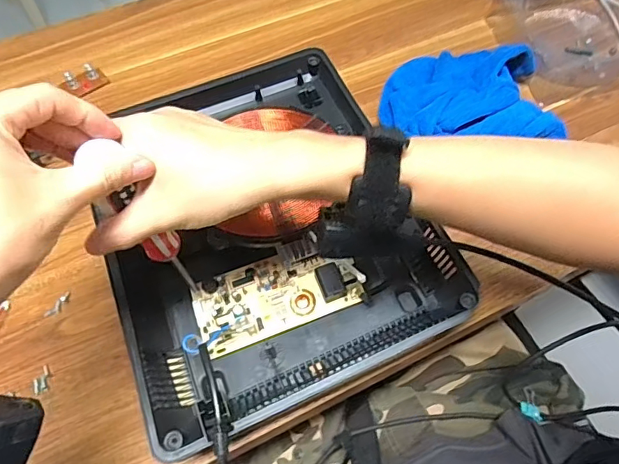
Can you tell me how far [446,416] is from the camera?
0.526 m

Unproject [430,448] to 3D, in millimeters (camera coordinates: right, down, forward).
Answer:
(116, 206, 478)

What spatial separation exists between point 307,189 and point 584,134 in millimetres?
428

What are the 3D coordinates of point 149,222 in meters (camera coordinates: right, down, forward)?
(-0.095, -0.006, 0.300)

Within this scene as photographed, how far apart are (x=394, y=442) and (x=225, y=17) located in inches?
22.50

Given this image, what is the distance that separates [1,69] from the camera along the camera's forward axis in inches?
24.94

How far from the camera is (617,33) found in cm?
63.3

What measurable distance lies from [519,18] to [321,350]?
501mm

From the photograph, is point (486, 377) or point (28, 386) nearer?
point (28, 386)

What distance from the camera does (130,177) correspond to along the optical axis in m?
0.283

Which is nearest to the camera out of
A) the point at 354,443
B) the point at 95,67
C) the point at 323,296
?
the point at 323,296

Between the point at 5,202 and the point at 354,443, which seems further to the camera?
the point at 354,443

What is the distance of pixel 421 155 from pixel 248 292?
0.227 metres

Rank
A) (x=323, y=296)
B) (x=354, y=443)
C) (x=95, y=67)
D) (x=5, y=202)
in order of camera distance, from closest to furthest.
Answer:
(x=5, y=202) < (x=323, y=296) < (x=354, y=443) < (x=95, y=67)

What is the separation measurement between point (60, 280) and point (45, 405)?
0.377 ft

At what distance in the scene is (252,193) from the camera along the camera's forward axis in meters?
0.288

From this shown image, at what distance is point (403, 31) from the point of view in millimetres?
646

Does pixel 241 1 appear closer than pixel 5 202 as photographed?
No

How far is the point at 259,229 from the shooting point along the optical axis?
43.1 cm

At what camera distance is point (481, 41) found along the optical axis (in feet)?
2.047

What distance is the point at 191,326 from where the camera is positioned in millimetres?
445

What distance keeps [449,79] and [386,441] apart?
39.9 cm

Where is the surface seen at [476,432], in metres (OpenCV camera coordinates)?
(0.172, 0.206, 0.512)
